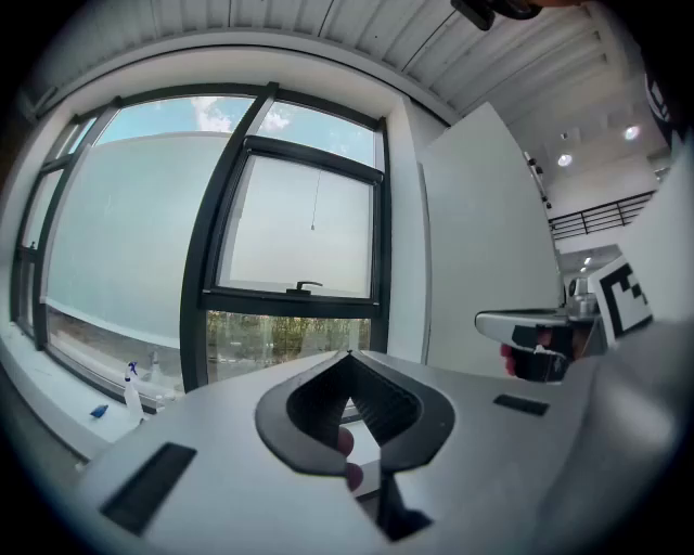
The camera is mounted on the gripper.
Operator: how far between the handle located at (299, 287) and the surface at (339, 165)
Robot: Roughly 731 mm in a straight line.
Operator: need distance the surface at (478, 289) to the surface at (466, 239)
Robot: That's roughly 179 mm.
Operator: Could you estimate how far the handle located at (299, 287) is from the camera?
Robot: About 777 mm from the camera.
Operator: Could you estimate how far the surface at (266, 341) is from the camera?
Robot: Roughly 738 mm from the viewpoint.
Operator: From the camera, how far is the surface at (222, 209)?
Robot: Approximately 610 mm.
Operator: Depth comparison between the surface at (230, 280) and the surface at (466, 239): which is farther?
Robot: The surface at (230, 280) is the more distant one.
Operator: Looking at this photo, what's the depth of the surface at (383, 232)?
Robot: The surface at (383, 232) sits about 923 mm away.
